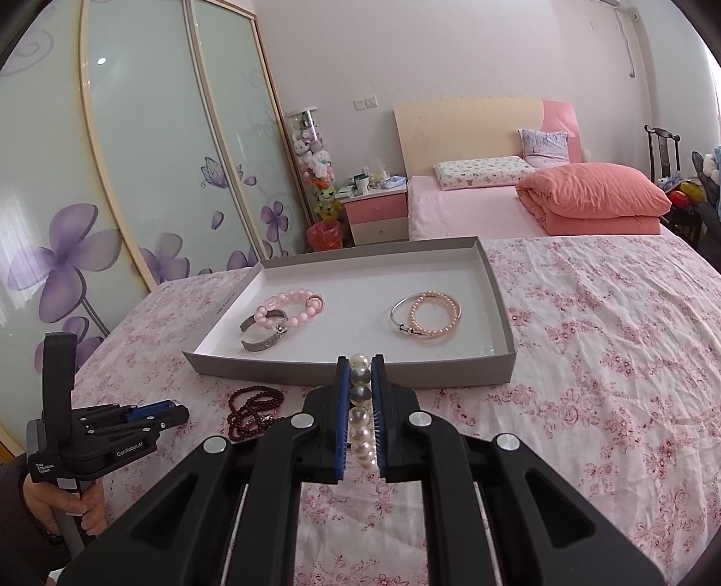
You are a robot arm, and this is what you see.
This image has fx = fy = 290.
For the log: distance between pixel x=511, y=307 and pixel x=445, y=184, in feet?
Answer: ~5.1 ft
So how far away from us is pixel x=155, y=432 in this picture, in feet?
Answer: ~0.5 ft
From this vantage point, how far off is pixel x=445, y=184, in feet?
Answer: ~5.3 ft
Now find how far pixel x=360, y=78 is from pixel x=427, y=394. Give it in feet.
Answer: ~7.4 ft
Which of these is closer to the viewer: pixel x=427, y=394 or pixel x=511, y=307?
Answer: Pixel x=427, y=394
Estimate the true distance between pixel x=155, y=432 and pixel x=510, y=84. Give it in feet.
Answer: ~8.3 ft
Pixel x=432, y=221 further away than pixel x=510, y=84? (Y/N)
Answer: N
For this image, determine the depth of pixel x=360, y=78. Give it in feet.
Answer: ~5.6 ft
